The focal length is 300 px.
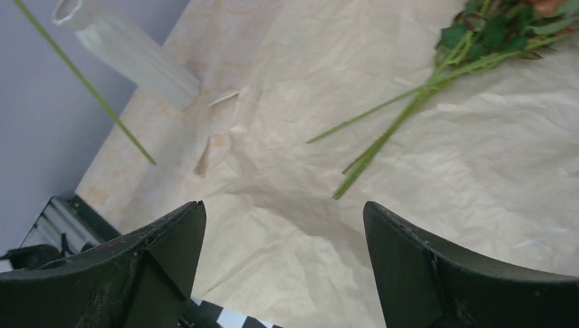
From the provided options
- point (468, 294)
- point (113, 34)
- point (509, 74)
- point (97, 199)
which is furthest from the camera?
point (97, 199)

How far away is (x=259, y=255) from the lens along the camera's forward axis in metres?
0.384

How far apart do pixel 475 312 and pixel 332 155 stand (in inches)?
14.83

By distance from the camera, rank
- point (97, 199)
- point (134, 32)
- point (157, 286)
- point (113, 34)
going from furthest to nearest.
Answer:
point (97, 199), point (134, 32), point (113, 34), point (157, 286)

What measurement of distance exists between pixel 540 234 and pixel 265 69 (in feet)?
1.512

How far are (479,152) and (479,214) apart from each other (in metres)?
0.076

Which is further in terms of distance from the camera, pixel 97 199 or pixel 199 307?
pixel 97 199

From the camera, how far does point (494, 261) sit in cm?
7.8

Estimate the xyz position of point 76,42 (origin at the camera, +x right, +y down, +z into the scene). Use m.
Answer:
(-0.459, -0.265, 0.627)

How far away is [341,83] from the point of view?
1.530 ft

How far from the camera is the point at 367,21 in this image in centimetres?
48.0

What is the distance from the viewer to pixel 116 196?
1.973ft

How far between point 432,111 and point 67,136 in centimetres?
75.7

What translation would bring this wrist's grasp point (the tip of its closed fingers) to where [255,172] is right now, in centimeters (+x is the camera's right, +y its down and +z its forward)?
(-4.9, -1.0, 31.1)

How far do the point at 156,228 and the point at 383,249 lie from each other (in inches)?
3.41

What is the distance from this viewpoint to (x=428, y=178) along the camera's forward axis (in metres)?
0.362

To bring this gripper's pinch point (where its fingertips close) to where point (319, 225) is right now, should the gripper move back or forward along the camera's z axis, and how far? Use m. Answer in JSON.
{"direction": "forward", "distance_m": 0.229}

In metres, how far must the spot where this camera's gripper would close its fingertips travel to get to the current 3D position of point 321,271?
0.225

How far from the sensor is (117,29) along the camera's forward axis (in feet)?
1.448

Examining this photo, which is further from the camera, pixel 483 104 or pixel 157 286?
pixel 483 104

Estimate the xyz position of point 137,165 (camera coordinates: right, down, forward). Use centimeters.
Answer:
(-31.5, -0.2, 60.7)

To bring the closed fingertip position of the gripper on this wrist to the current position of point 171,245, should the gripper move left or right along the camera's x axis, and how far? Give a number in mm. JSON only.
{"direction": "left", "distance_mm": 38}

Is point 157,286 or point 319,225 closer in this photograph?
point 157,286

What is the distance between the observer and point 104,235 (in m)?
0.574

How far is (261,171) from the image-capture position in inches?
18.16

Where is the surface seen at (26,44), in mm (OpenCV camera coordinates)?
(-510, -237, 567)

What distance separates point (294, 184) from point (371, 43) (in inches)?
10.04
